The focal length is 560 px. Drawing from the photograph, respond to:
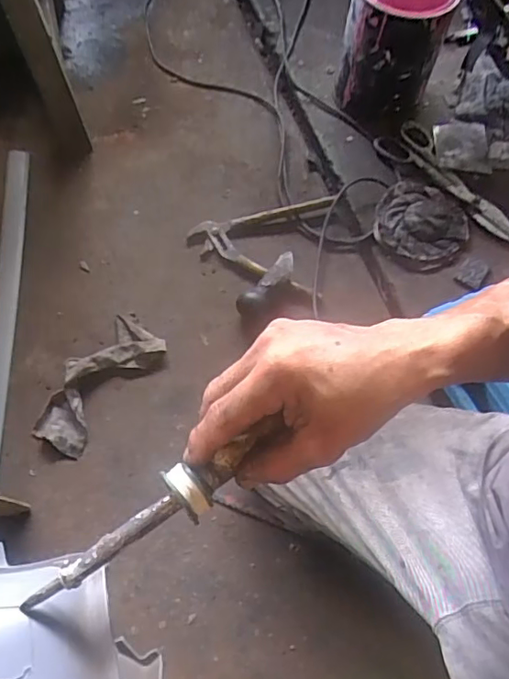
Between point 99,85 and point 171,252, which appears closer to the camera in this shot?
point 171,252

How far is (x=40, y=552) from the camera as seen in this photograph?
2.298ft

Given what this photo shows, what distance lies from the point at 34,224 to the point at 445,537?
77.3 centimetres

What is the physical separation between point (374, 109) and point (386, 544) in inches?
29.97

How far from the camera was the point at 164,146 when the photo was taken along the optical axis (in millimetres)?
995

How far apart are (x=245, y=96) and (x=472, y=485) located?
2.647 feet

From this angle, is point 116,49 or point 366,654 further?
point 116,49

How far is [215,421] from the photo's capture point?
0.297 metres

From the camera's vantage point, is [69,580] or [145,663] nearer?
[69,580]

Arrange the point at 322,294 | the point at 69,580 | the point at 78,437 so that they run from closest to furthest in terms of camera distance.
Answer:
1. the point at 69,580
2. the point at 78,437
3. the point at 322,294

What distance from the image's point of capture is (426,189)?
94.0 cm

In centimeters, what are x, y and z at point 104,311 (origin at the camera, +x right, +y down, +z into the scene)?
(-23.3, -4.2, 86.8)

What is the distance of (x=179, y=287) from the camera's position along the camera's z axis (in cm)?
88.9

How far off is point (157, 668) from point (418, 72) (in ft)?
2.962

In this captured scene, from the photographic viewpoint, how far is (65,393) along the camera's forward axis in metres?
0.784

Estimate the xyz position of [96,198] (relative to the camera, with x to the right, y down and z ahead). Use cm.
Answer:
(-26.5, -23.4, 95.1)

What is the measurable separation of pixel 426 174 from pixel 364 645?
2.342 ft

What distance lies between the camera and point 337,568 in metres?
0.701

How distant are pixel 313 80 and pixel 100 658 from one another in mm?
1008

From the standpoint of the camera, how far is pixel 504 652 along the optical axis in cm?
40.5

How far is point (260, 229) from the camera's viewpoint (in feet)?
3.023

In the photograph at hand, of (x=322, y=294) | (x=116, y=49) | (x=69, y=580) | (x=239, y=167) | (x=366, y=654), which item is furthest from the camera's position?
(x=116, y=49)

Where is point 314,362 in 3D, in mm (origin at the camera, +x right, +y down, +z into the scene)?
(30, 12, 289)
